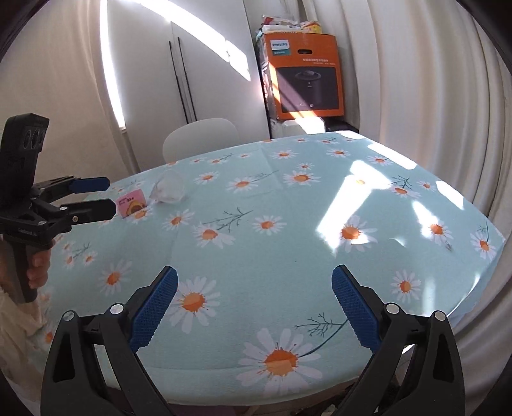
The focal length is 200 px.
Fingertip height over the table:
5.1cm
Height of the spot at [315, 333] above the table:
0.0cm
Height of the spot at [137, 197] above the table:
2.6cm
